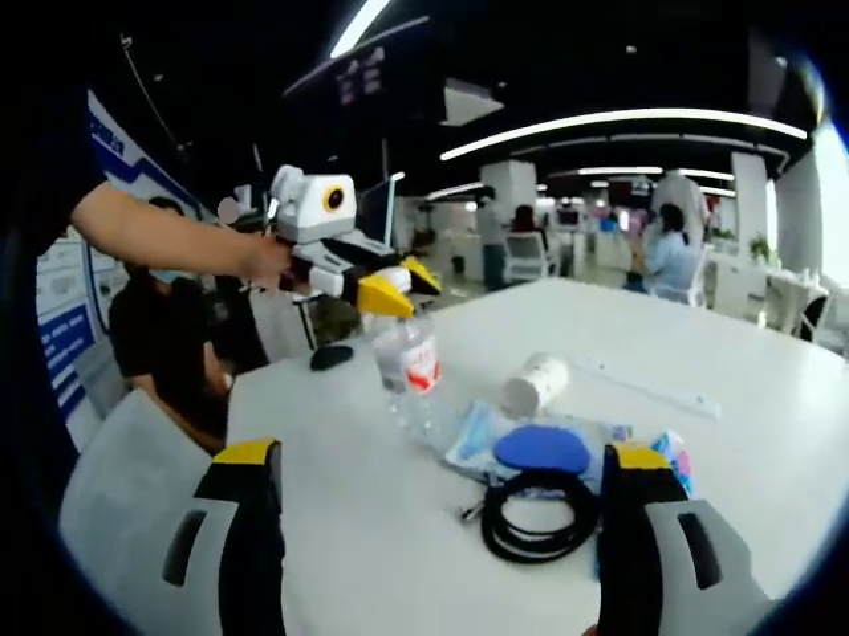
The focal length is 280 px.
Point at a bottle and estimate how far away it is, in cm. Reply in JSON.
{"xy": [405, 343], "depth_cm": 24.2}
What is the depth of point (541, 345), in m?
0.55
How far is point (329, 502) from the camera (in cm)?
24.1
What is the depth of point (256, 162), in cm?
116.5
